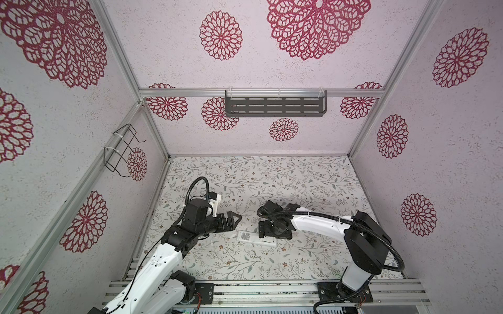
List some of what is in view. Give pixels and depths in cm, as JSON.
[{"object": "aluminium front rail", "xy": [204, 294], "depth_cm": 74.5}]
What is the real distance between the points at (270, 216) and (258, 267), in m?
0.26
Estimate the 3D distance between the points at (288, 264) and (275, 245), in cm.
9.4
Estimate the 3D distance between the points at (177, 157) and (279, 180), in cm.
66.5
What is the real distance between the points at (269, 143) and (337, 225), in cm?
80.1
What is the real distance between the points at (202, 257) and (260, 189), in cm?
44.6
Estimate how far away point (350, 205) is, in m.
1.01
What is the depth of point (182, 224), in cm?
59.8
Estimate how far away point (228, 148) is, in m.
1.25
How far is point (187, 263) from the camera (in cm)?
82.9
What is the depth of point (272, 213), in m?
0.70
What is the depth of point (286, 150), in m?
1.27
